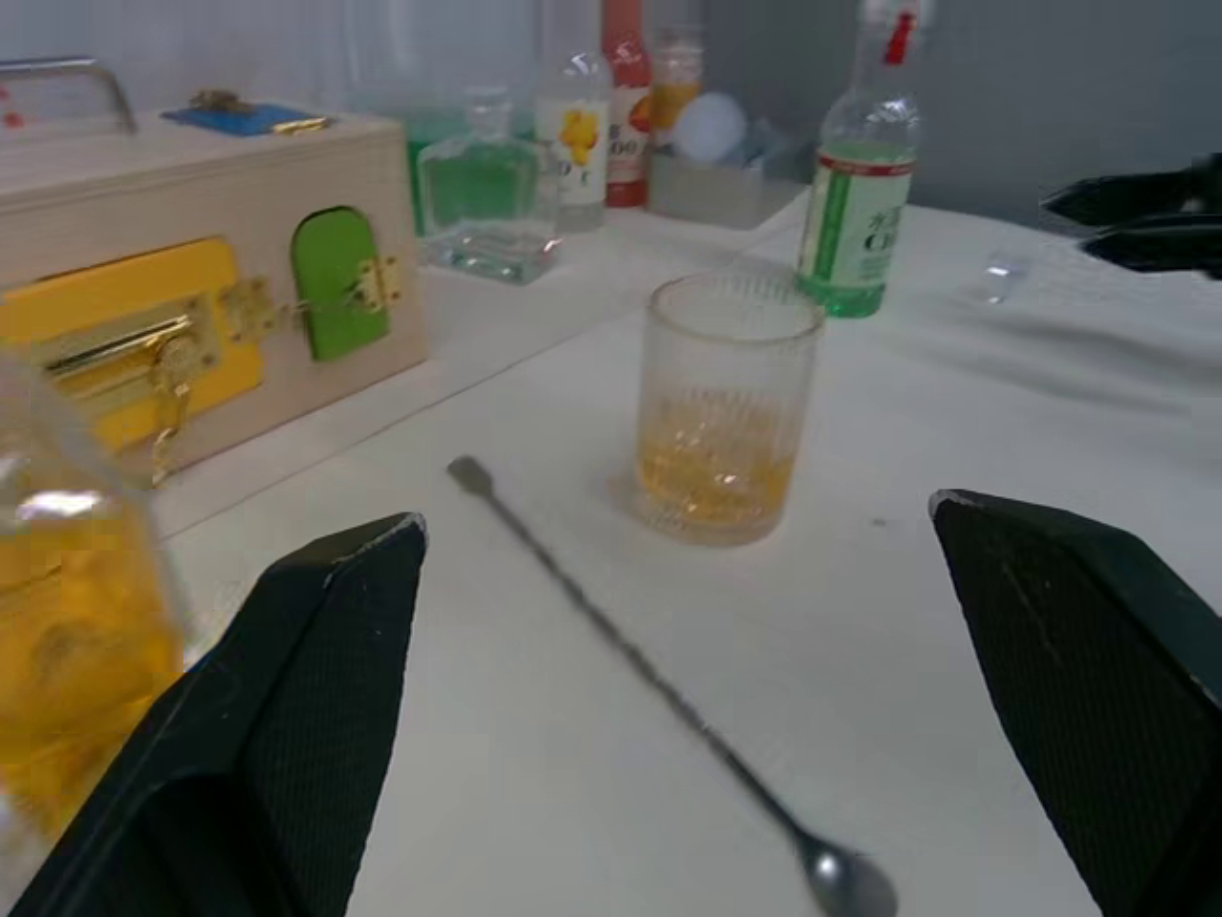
- Edge to edge, how wide is the little yellow liquid @ (716, 478)? Round it.
- Looks like 0.06 metres.
- Depth of the little yellow liquid @ (716, 478) from the viewer? Round it.
- Close to 0.30 metres.
